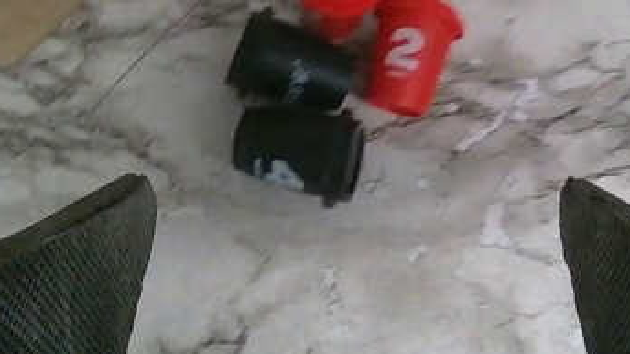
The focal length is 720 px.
* **the black coffee capsule at pixel (303, 149) - width:** 3 cm
* **the black coffee capsule at pixel (303, 149) distance to camera:** 25 cm
* **the black coffee capsule at pixel (303, 149) real-world length:** 5 cm
